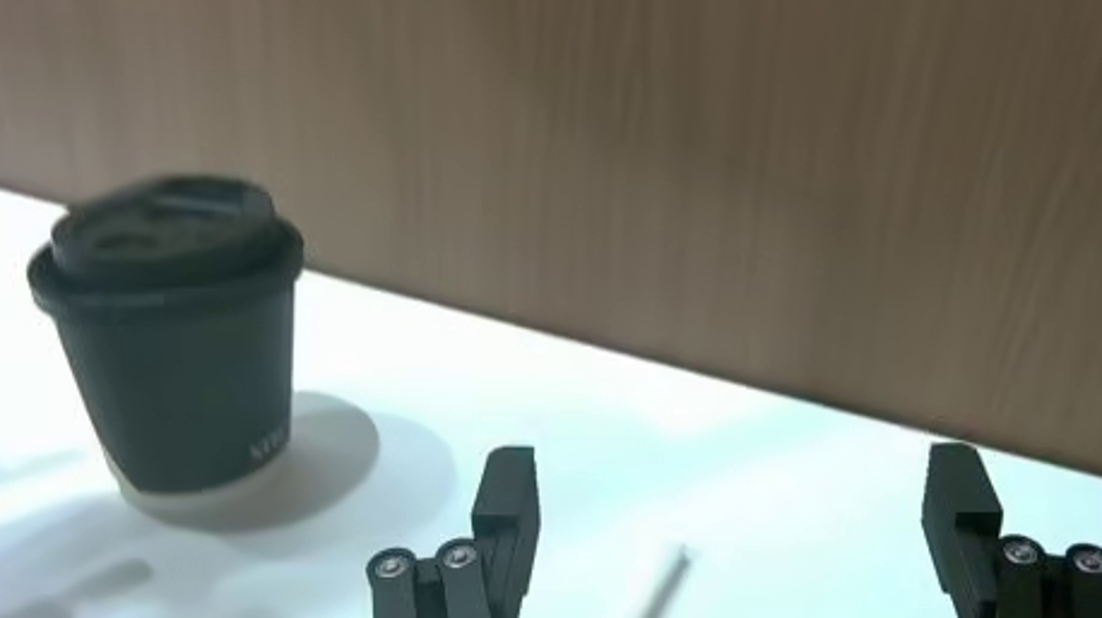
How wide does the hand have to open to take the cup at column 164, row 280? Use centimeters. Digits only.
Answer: 7.7
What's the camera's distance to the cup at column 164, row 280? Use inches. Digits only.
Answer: 11.9
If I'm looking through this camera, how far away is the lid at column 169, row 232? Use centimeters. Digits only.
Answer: 32.2
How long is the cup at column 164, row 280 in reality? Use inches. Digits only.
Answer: 4.5
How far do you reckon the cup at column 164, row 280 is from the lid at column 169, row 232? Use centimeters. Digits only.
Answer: 2.6
